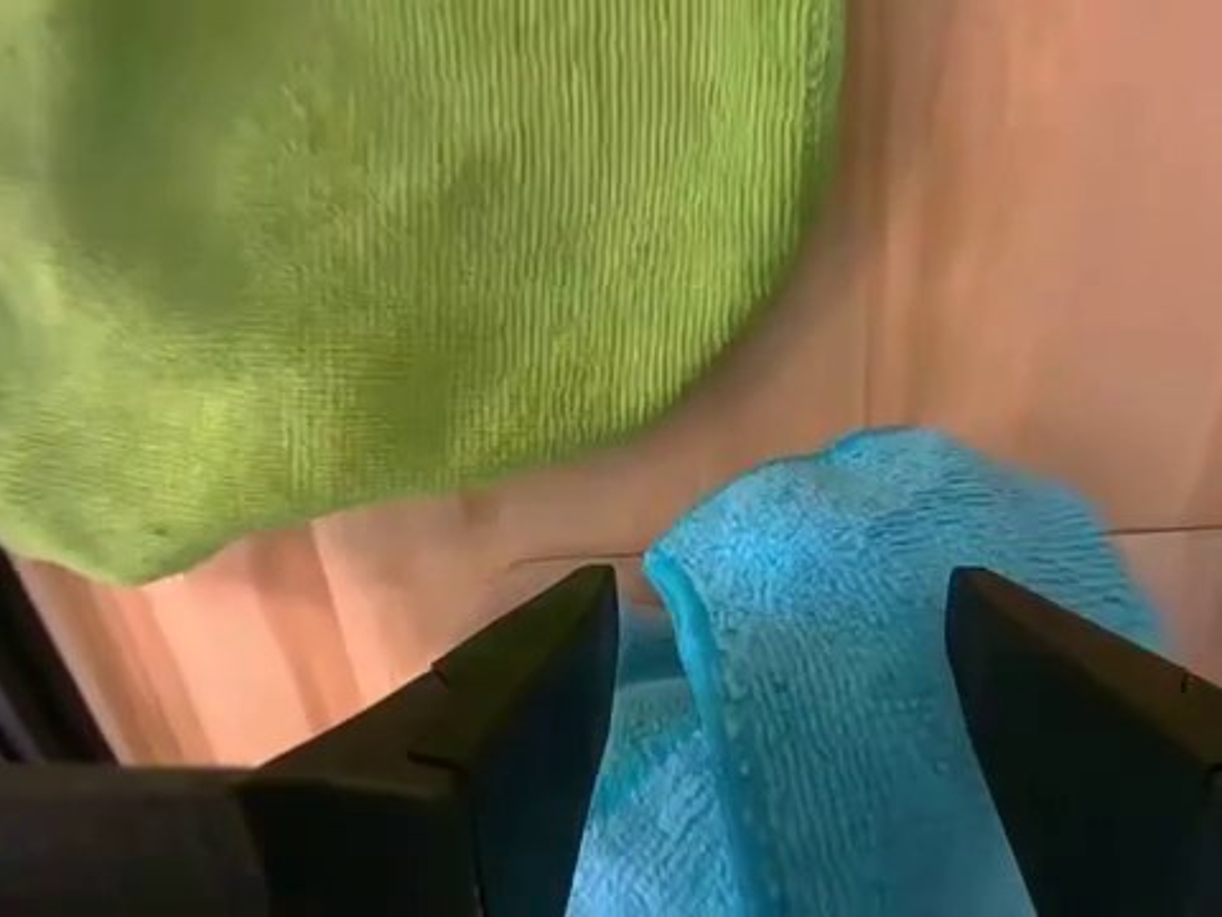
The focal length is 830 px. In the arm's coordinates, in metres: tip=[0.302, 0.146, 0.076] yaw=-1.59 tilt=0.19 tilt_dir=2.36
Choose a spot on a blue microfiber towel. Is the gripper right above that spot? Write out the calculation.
Blue microfiber towel: at (795, 798)
Going straight down, the gripper lands at: (804, 503)
Offset right in the image ~ 0.001 m
Offset up in the image ~ -0.026 m
Image right, in the arm's axes = (cos(yaw), sin(yaw)) = (cos(-1.59), sin(-1.59)) = (-0.019, -1.000)
Image up, in the arm's axes = (-sin(yaw), cos(yaw)) = (1.000, -0.019)
Move = offset right * image right + offset up * image up = 0.001 * (-0.019, -1.000) + (-0.026) * (1.000, -0.019) = (-0.026, -0.001) m
Target = tip + move = (0.302, 0.146) + (-0.026, -0.001) = (0.276, 0.145) m
Length of the move = sqrt((-0.026)**2 + (-0.001)**2) = 0.026 m
Lined up (within 0.02 m)? 0.026 >= 0.02, so no
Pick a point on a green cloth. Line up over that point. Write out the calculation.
Green cloth: at (342, 245)
Going straight down, the gripper lands at: (804, 503)
Offset right in the image ~ -0.090 m
Offset up in the image ~ 0.032 m
Image right, in the arm's axes = (cos(yaw), sin(yaw)) = (cos(-1.59), sin(-1.59)) = (-0.019, -1.000)
Image up, in the arm's axes = (-sin(yaw), cos(yaw)) = (1.000, -0.019)
Move = offset right * image right + offset up * image up = -0.090 * (-0.019, -1.000) + 0.032 * (1.000, -0.019) = (0.034, 0.089) m
Target = tip + move = (0.302, 0.146) + (0.034, 0.089) = (0.336, 0.235) m
Length of the move = sqrt(0.034**2 + 0.089**2) = 0.095 m
Lined up before the move (within 0.02 m)? 0.095 >= 0.02, so no
